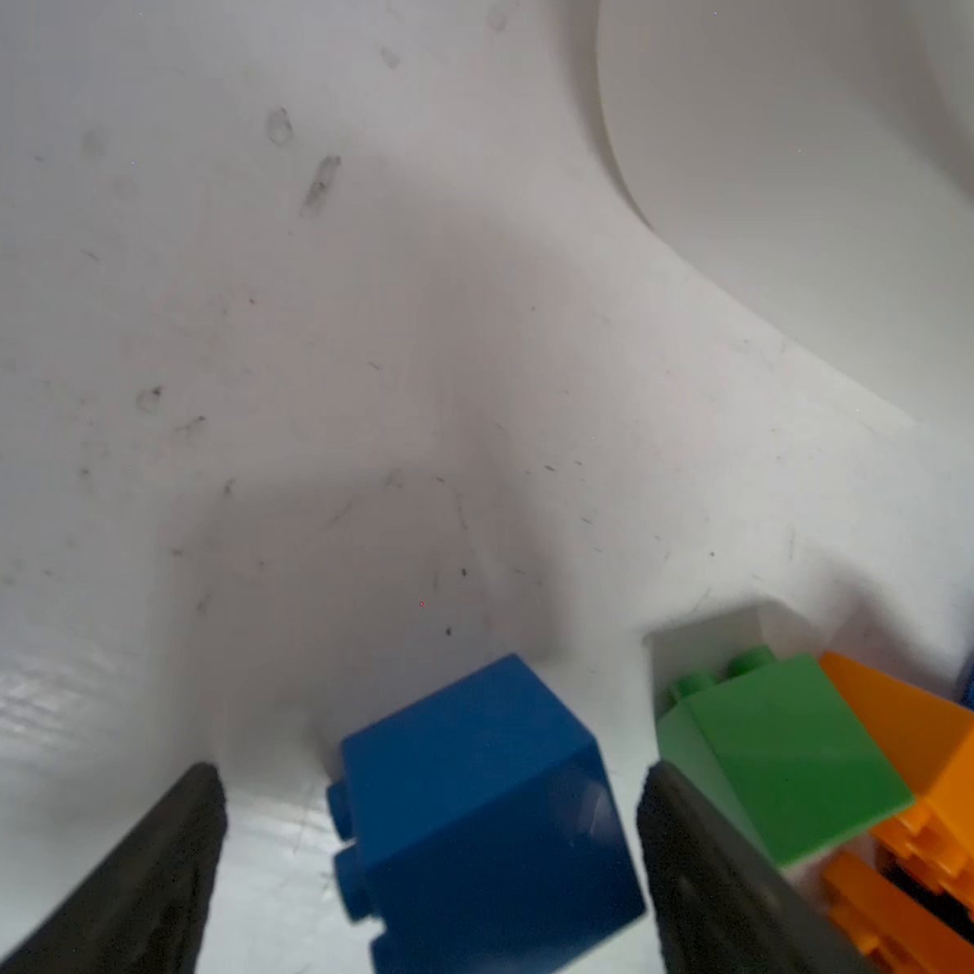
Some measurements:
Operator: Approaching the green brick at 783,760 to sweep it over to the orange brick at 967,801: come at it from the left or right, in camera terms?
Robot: left
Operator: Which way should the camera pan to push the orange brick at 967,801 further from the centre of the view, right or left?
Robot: left
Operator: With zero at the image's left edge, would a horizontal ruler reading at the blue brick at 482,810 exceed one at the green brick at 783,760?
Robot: no
